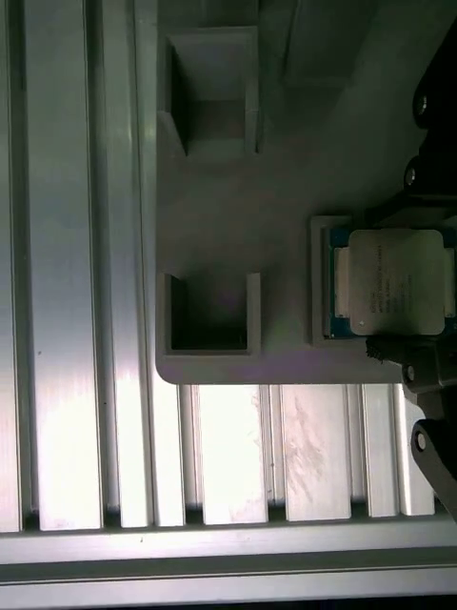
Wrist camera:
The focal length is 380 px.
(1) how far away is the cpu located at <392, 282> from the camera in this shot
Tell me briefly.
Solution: 5.9 in, roughly.
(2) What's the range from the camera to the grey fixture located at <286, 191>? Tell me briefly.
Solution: Depth: 7.0 in.
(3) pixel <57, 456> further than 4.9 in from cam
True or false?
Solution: True
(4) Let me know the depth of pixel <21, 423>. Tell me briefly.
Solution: It's 7.2 in away.
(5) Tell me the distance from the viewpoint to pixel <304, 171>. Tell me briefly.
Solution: Approximately 7.0 in.
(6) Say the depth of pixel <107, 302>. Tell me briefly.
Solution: 7.3 in, roughly.
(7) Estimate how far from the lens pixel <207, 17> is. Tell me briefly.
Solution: 7.2 in.
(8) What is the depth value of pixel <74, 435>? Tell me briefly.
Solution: I'd say 7.2 in.
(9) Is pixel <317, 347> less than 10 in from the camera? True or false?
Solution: True
